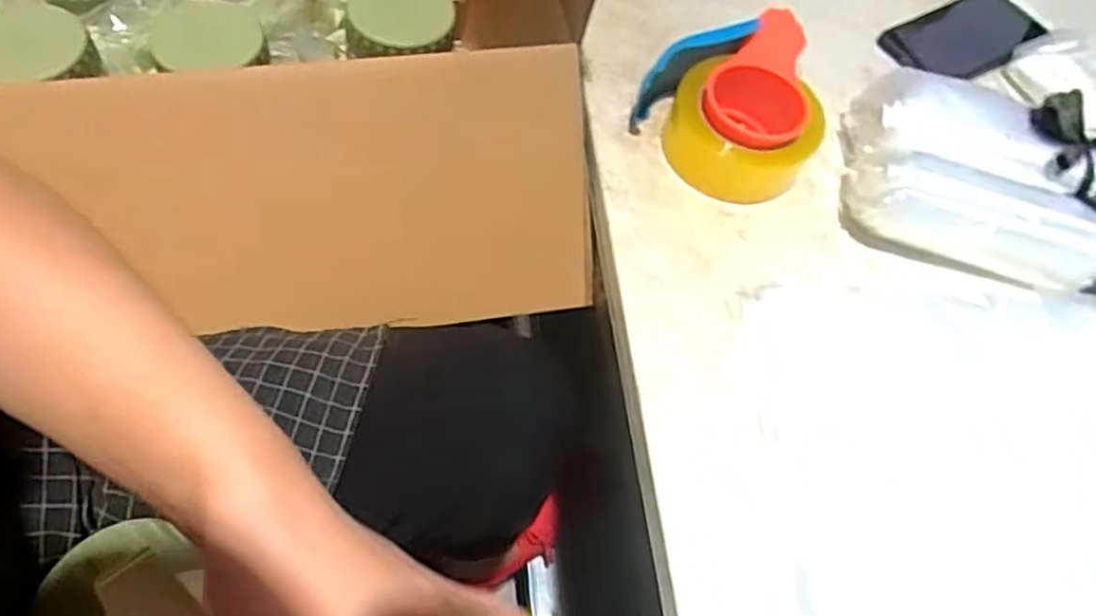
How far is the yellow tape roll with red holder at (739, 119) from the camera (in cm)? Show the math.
Edges: (766, 9), (766, 203)
Real size ≈ 15.3 cm
Size in pixels = 203 - 9 = 194 px
Focal length ≈ 720 px
Depth = focal length · real size / size in pixels = 720 · 15.3 / 194 = 56.8 cm
